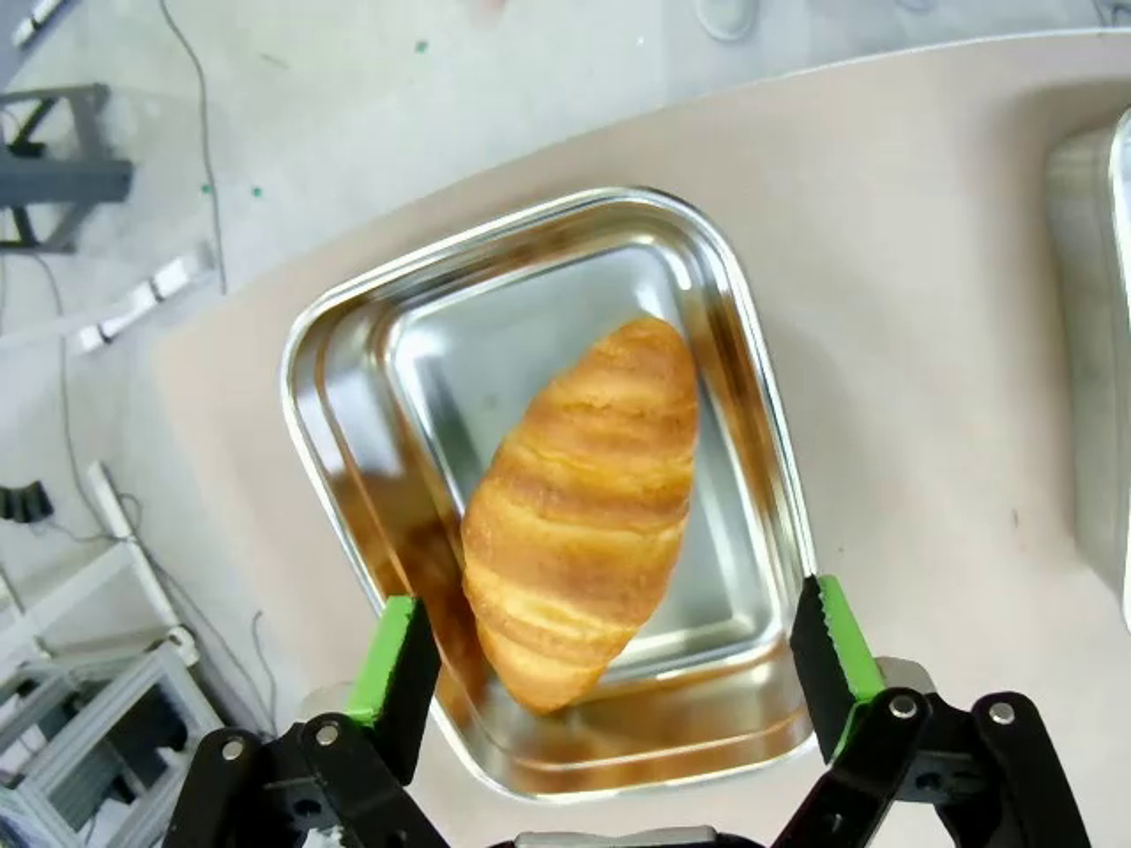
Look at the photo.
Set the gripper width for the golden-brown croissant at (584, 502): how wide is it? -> 6.2 cm
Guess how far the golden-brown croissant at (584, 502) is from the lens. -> 17.6 cm
